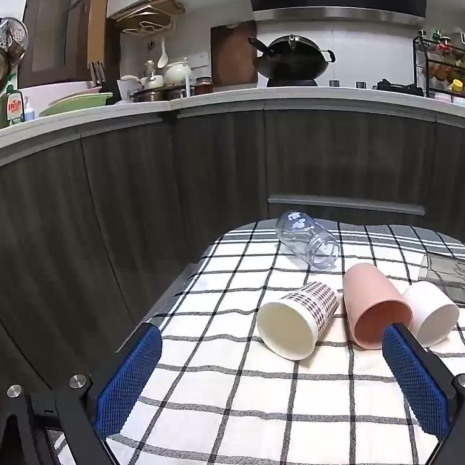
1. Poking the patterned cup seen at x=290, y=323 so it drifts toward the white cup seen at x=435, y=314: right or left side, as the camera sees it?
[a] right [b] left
[b]
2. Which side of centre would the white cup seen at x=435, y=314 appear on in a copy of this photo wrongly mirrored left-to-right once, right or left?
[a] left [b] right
[a]
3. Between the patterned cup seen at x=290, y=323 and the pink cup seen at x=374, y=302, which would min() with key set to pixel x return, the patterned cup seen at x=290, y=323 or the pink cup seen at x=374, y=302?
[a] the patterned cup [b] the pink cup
[a]
